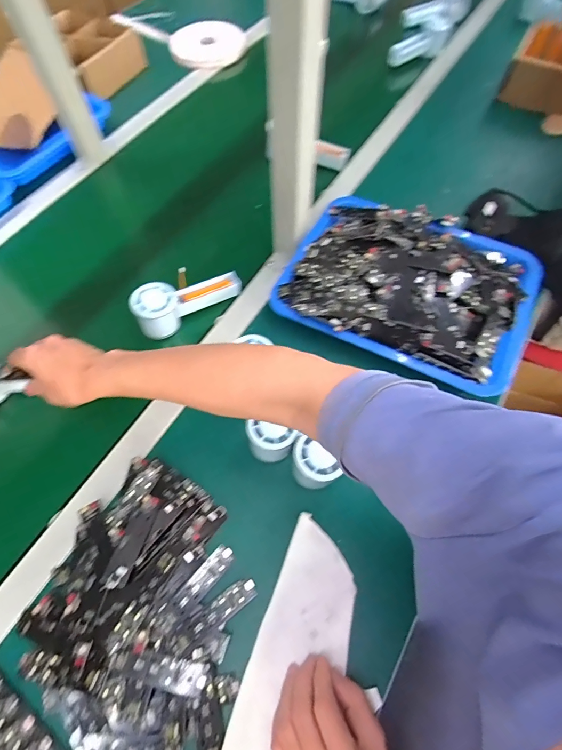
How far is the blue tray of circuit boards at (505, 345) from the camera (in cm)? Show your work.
Endpoints: (299, 244), (528, 340)
Real size ≈ 34.0 cm
Size in pixels = sqrt((528 - 299)^2 + (340 - 244)^2) = 248 px
Focal length ≈ 380 px
Distance = focal length * real size / size in pixels = 380 * 34.0 / 248 = 52.1 cm
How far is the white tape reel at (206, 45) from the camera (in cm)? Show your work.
Endpoints: (167, 45), (246, 45)
Real size ≈ 18.3 cm
Size in pixels = 246 - 167 = 79 px
Distance = focal length * real size / size in pixels = 380 * 18.3 / 79 = 88.0 cm
